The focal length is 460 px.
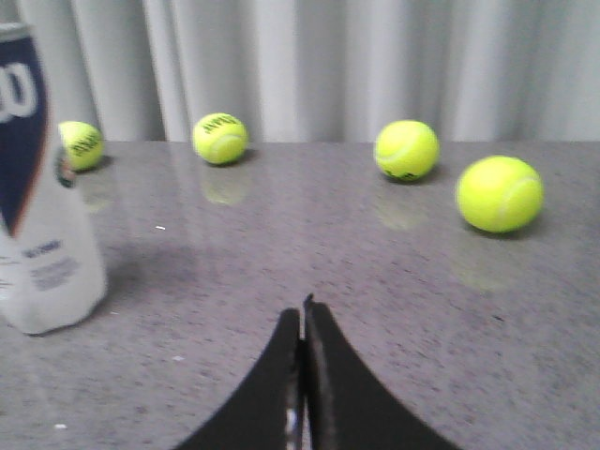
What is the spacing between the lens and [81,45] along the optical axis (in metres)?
0.696

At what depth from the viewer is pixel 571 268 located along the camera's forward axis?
14.02 inches

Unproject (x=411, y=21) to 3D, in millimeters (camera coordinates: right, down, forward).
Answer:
(140, -237, 570)

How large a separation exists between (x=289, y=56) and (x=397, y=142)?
219 mm

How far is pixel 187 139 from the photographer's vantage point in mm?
723

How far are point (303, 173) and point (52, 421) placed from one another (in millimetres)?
367

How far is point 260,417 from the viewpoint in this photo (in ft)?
0.226

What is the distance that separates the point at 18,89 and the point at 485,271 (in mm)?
342

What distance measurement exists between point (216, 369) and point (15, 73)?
21.3cm

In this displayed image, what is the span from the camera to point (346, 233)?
1.400ft

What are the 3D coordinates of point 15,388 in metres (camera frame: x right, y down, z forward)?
(-0.178, 0.110, 0.294)

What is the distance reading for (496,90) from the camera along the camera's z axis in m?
0.587

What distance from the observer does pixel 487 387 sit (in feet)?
0.872

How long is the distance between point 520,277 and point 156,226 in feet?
1.106

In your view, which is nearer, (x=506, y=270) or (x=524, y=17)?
(x=506, y=270)

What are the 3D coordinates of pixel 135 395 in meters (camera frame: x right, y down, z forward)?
(-0.098, 0.110, 0.282)

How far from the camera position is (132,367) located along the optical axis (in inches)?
11.87

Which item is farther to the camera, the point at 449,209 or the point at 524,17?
the point at 524,17

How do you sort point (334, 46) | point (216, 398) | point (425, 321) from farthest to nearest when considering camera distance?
point (334, 46) > point (425, 321) > point (216, 398)

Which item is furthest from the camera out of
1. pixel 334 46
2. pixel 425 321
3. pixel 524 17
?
pixel 334 46

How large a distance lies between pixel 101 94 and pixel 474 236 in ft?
1.942

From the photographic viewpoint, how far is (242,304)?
1.148 feet

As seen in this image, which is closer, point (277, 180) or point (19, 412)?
point (19, 412)
